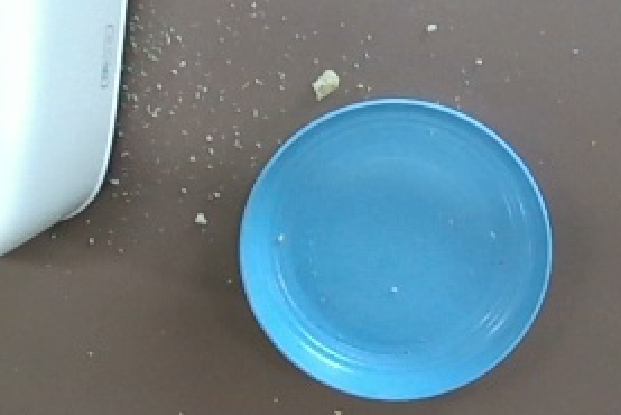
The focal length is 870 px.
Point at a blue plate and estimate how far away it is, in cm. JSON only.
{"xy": [395, 252], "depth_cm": 57.1}
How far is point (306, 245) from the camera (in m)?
0.57
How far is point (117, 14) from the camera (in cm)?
52.7
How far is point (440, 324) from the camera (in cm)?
57.8
